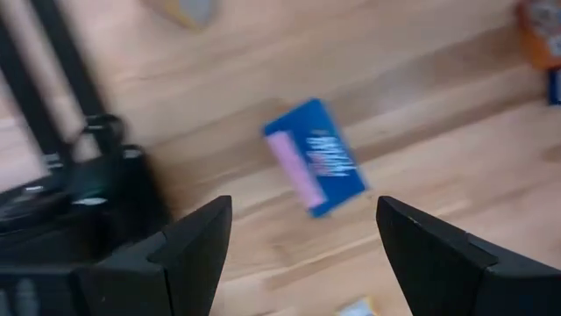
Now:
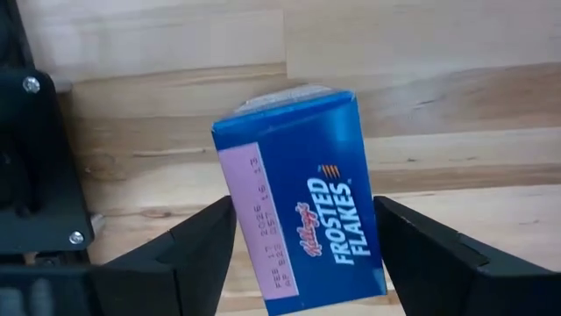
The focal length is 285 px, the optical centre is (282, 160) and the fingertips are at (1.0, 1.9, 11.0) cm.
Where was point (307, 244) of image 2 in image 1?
[321, 170]
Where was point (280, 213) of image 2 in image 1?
[305, 159]
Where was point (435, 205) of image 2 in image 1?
[408, 159]
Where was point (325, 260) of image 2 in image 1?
[335, 177]
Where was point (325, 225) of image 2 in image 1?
[329, 158]
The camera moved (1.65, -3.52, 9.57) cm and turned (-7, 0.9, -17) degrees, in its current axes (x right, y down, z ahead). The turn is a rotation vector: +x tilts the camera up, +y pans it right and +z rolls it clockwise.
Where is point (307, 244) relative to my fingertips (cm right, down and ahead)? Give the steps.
Same point in image 1: (321, 170)
Lens distortion: small
With the camera's turn undone = (321, 170) rotated by (7, -0.9, 17) degrees = (317, 146)
Parallax in y = 146 - 244 = -98 px
Pixels from centre = 146 - 160 = -14 px
Depth = (focal length * move down - pixels from centre * move ahead) / parallax = (285 * (-3.52) - (-14) * 9.57) / (-98) = (-1003.2 - (-133.98)) / (-98) = -869.22 / (-98) = 8.9 cm
Right of the camera = (x - centre x) * depth / focal length = (307 - 282) * 8.9 / 285 = 0.8 cm
Down from the camera = (y - centre y) * depth / focal length = (244 - 160) * 8.9 / 285 = 2.6 cm
Offset = (right, down, depth) - fingertips = (0.8, 2.6, 8.9) - (1.0, 1.9, 11.0) = (-0.2, 0.7, -2.1) cm
Is that point where the fingertips would close? yes
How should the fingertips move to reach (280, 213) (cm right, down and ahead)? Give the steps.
Same point in image 1: (305, 159)
Lens distortion: small
With the camera's turn undone = (305, 159) rotated by (7, -0.9, 17) degrees = (305, 131)
Parallax in y = 131 - 213 = -82 px
Pixels from centre = 131 - 160 = -29 px
Depth = (focal length * move down - pixels from centre * move ahead) / parallax = (285 * (-3.52) - (-29) * 9.57) / (-82) = (-1003.2 - (-277.53)) / (-82) = -725.67 / (-82) = 8.8 cm
Right of the camera = (x - centre x) * depth / focal length = (280 - 282) * 8.8 / 285 = -0.1 cm
Down from the camera = (y - centre y) * depth / focal length = (213 - 160) * 8.8 / 285 = 1.6 cm
Offset = (right, down, depth) - fingertips = (-0.1, 1.6, 8.8) - (1.0, 1.9, 11.0) = (-1.1, -0.3, -2.2) cm
Is that point where the fingertips would close? yes
